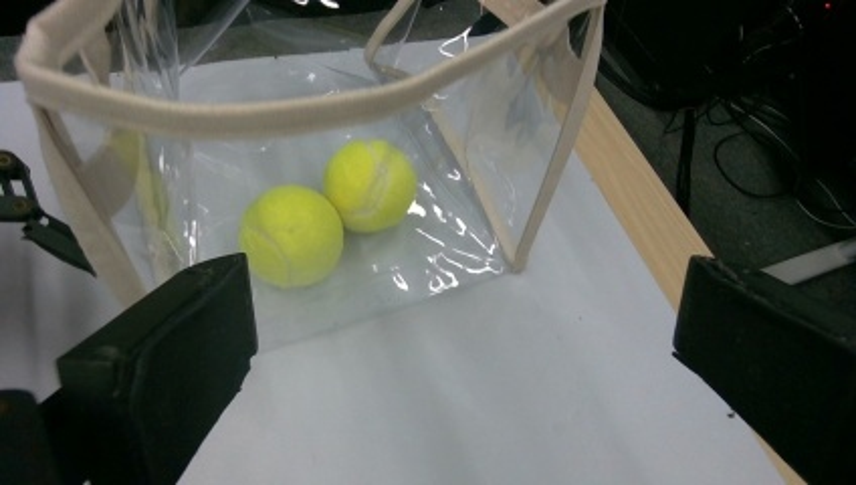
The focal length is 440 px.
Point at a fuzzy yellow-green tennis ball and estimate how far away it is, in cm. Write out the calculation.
Location: (293, 233)
Edge pixels: (239, 237), (342, 237)
Span in the image = 342 - 239 = 103 px
Real span ~ 6.2 cm
Distance = focal length * real span / span in the image = 440 * 6.2 / 103 = 26.5 cm
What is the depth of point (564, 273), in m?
0.358
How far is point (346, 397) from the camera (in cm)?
28.2
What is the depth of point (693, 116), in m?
1.500
